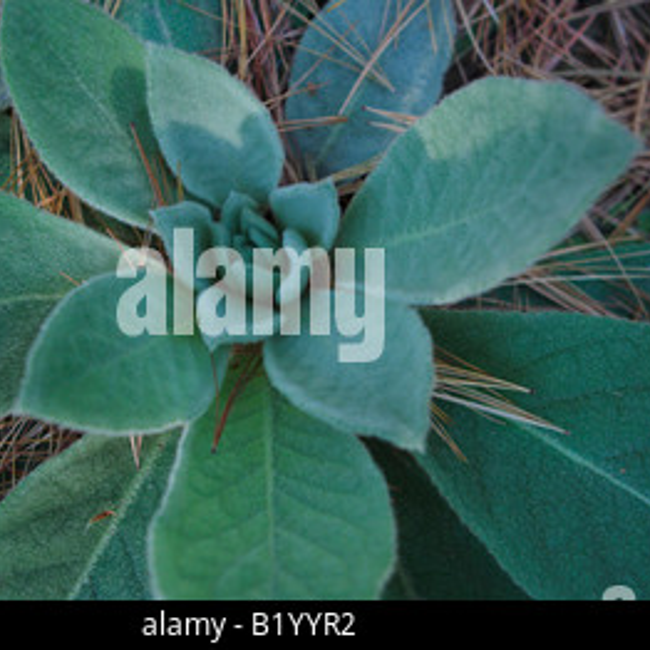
The actual distance between the large velvety leaf at <485, 187> and the point at <544, 455> is close to 13.5cm.
Straight-line distance, the central leaf cluster at <251, 246> to the point at <80, 346>: 11.5cm.
Checking the large velvety leaf at <485, 187> against the central leaf cluster, the farther from the camera turns out to be the central leaf cluster.
